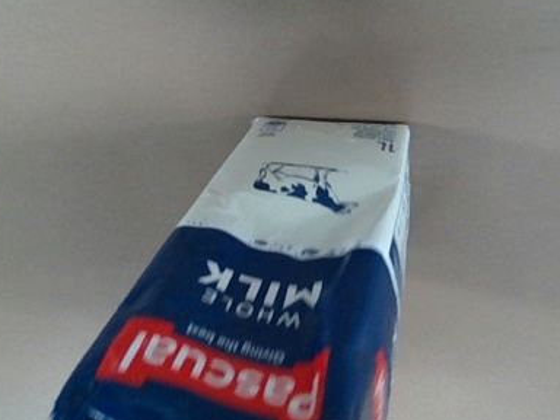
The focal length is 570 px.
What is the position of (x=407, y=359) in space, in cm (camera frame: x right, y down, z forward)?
(7.6, 8.9, 33.0)

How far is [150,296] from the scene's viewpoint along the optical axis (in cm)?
15.3

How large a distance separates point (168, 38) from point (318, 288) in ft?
0.56

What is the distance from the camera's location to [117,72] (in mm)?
289

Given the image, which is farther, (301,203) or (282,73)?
(282,73)

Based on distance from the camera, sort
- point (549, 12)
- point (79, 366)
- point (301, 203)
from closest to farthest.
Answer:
point (79, 366) < point (301, 203) < point (549, 12)

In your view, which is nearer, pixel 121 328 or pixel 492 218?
pixel 121 328

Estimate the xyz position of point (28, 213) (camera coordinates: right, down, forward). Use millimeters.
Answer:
(-156, 3, 351)

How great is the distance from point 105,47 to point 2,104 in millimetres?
78

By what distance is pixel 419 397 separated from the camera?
1.125 feet

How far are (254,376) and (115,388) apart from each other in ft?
0.10

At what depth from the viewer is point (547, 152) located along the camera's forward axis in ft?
0.83

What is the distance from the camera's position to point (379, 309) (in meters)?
0.15

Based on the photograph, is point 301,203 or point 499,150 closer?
point 301,203

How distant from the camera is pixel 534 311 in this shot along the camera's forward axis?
0.29 meters

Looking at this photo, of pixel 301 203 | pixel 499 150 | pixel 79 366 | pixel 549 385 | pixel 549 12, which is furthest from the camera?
pixel 549 385

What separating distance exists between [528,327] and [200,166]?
19.6 cm

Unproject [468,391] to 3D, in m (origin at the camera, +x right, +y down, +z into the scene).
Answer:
(0.113, 0.109, 0.331)

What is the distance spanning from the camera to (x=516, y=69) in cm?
24.0

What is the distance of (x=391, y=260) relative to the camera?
178 millimetres

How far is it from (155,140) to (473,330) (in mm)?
202

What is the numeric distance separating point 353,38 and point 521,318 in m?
0.17

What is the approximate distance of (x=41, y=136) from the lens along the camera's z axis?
1.049 ft
